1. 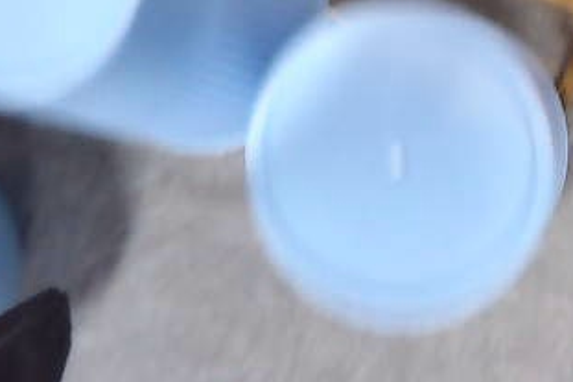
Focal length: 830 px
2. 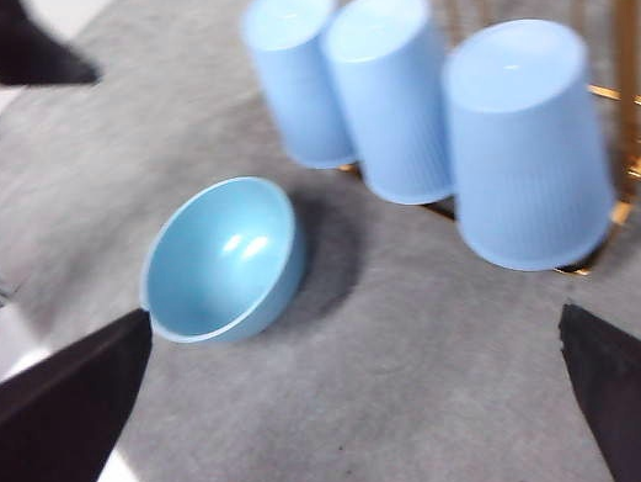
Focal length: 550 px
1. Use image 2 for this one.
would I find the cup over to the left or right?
right
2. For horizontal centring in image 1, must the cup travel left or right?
left
